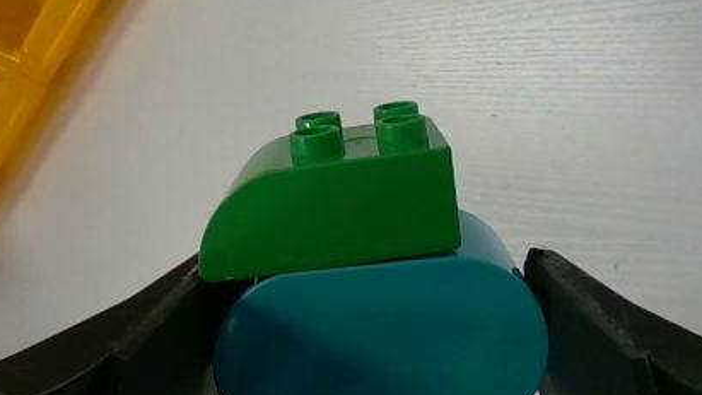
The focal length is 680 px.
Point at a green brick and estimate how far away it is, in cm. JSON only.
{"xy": [328, 195], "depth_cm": 11.9}
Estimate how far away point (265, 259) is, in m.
0.12
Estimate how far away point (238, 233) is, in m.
0.12
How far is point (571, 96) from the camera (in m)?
0.31
